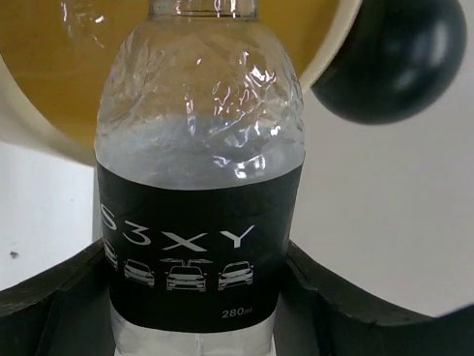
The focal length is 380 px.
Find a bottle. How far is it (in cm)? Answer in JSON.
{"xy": [199, 141], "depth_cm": 8.6}
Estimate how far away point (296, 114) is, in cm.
9.8
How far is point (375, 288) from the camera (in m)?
0.492
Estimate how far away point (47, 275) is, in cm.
9.4
